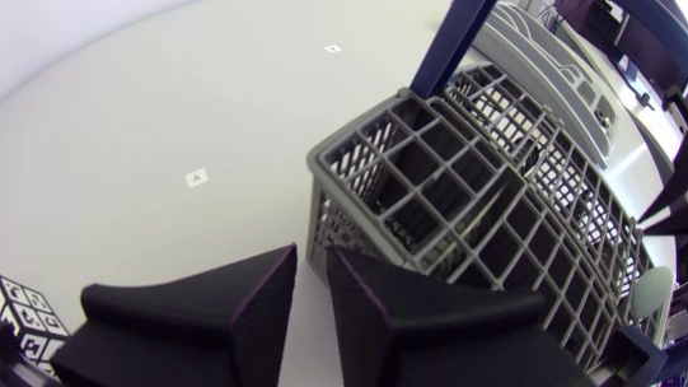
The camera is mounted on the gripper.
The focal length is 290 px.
Query: Find the depth of the spot at 200,225. Measure in cm. Round it.
Result: It's roughly 20 cm from the lens.
Query: distance from camera to the spot at 88,148 in cm? Round it.
Result: About 21 cm.
Query: Give the 3D distance separating the spot at 313,253 and the spot at 502,65. Measure in cm. Round it.
Result: I get 41 cm.
Query: the camera and the spot at 115,63 more than 47 cm apart?
Result: No
Query: Quick check: how far is the spot at 224,171 from the spot at 213,168 in cm? Round it.
Result: Around 1 cm, point to point.
